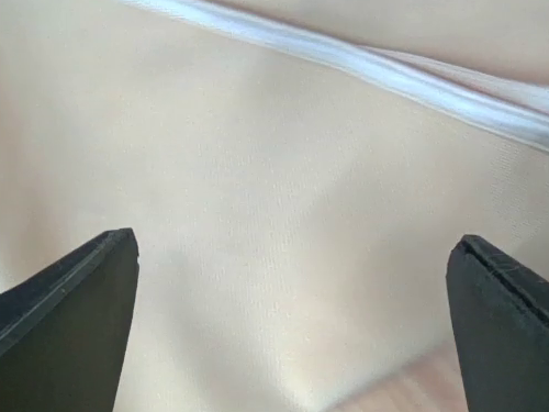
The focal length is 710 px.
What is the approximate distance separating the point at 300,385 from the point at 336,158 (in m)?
0.073

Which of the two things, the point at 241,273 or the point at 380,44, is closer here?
the point at 380,44

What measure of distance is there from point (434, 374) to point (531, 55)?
0.091 metres

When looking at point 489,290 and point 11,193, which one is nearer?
point 489,290

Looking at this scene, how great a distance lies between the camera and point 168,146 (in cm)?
22.3

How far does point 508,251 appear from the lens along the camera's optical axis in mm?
183

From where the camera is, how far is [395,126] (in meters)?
0.189

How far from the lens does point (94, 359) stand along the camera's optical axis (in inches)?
4.88

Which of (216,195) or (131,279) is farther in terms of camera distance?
(216,195)

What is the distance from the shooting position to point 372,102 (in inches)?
7.47

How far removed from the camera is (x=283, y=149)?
0.673 ft

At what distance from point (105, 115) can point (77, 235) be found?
1.80 inches

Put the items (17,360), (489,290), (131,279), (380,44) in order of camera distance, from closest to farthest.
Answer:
(17,360) < (489,290) < (131,279) < (380,44)

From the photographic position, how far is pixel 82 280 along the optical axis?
0.384 ft

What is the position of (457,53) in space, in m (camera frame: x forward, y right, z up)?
(0.176, 0.046, 0.039)

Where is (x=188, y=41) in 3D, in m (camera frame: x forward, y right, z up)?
(0.210, -0.026, 0.049)

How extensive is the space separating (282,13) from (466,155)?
0.064 meters

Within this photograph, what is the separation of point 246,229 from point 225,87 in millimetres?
43

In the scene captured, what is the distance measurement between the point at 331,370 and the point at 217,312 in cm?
4.1

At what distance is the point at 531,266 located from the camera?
18.1cm

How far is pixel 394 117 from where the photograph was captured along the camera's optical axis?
0.188 meters

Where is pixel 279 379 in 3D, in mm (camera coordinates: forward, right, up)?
(226, 2, -54)

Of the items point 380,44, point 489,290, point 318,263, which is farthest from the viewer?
point 318,263
